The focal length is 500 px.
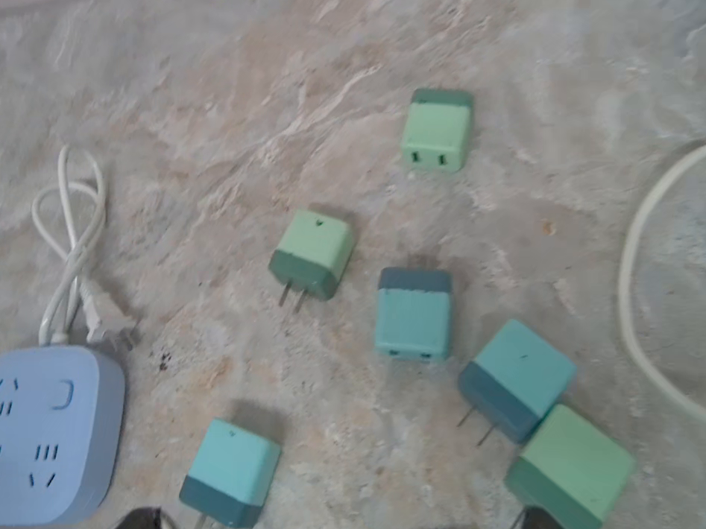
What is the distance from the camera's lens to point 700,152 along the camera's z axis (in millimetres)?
292

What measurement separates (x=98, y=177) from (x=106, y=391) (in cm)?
18.0

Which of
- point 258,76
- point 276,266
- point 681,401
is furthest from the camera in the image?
point 258,76

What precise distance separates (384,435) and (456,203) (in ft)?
0.476

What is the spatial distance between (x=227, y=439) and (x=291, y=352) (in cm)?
6.3

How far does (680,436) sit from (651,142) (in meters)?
0.165

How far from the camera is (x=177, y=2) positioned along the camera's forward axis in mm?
492

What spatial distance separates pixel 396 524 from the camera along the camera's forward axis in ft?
0.881

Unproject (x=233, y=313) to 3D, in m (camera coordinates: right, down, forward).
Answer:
(-0.082, 0.031, 0.339)

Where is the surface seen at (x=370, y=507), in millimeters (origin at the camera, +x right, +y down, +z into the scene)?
(8, 122, 275)

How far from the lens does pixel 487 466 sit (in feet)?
0.888

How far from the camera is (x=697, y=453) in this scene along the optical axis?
10.00 inches

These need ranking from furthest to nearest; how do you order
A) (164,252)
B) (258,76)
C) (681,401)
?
(258,76), (164,252), (681,401)

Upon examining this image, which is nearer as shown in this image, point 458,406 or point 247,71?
point 458,406

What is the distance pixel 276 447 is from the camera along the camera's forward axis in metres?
0.283

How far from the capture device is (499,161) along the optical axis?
340 millimetres

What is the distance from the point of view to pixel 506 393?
0.257m

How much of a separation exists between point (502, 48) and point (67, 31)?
17.59 inches

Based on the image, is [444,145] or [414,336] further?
[444,145]

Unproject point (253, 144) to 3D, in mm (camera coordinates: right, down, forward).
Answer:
(-81, -89, 394)

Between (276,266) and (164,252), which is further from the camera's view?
(164,252)

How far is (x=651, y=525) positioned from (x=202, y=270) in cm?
29.4

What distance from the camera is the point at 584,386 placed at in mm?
276
